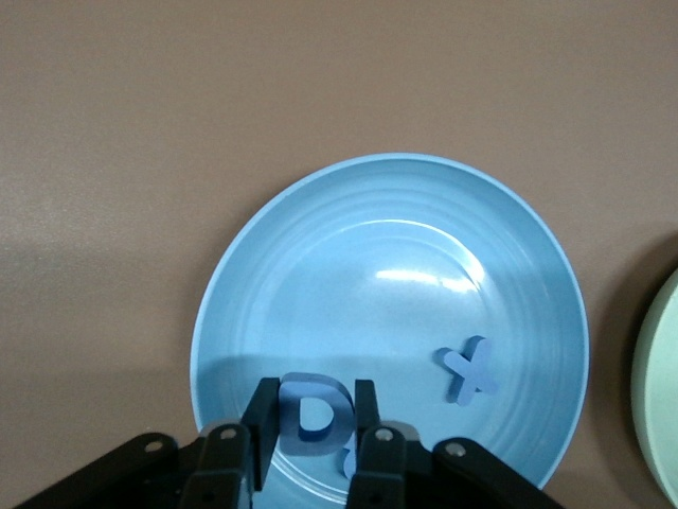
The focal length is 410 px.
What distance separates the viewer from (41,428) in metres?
0.189

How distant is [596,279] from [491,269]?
0.076 meters

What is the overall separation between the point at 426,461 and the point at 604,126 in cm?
23.3

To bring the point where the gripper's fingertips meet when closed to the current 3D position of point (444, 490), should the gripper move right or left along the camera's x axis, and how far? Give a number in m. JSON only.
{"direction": "right", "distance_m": 0.036}

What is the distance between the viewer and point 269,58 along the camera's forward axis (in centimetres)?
20.8

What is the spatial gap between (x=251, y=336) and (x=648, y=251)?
24.3 cm

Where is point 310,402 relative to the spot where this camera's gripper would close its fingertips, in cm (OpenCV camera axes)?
(-0.5, 0.9, 3.9)

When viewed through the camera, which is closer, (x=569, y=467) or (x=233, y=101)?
(x=233, y=101)

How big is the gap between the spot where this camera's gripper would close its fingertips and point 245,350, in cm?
5.2

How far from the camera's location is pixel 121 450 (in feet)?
0.359

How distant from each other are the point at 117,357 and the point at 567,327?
0.752ft

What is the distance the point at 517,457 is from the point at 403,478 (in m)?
0.156

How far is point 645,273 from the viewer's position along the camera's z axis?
25.1 centimetres

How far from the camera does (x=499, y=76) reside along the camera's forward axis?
0.232 m

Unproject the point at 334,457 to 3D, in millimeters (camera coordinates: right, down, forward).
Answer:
(-4, 101, 207)

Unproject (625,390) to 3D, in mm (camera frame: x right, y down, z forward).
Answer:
(173, 80, 249)

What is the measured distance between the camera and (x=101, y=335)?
19.3 centimetres

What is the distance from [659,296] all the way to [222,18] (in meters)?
0.281

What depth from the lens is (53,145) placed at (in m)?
0.189

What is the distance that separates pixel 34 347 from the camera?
18.8 cm

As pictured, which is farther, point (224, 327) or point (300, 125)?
point (300, 125)

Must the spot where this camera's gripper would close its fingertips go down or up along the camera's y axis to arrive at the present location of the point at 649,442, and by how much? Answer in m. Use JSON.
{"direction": "down", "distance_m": 0.037}

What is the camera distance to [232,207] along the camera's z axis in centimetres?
20.5

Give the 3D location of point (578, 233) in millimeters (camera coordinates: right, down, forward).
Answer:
(140, -15, 242)

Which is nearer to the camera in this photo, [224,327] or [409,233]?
[224,327]
